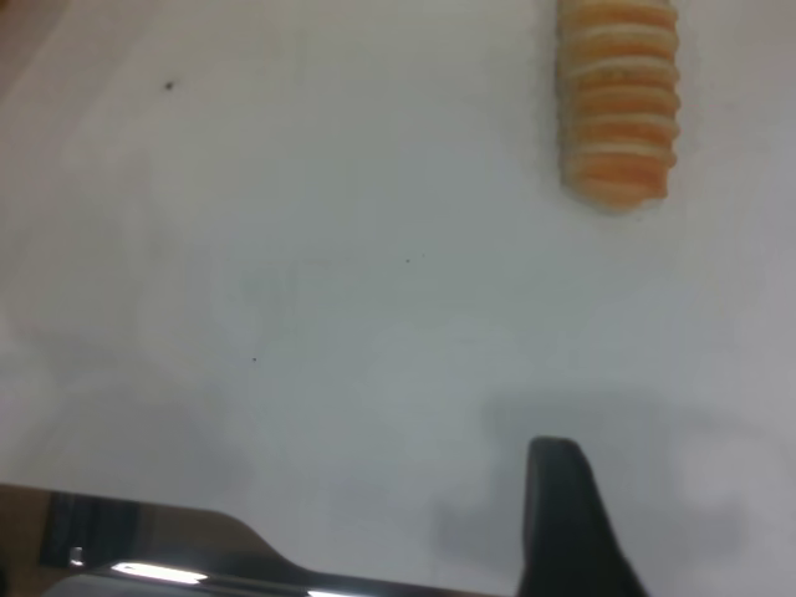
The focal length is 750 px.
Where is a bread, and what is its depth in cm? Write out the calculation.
Pixel: (617, 44)
Edge pixels: (560, 105), (679, 105)
Size in pixels = 679 - 560 = 119 px
Physical size: about 6.1 cm
Distance = focal length * physical size / size in pixels = 750 * 6.1 / 119 = 38.4 cm
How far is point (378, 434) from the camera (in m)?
0.418
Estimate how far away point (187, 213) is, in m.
0.443
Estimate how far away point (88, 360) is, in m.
0.436
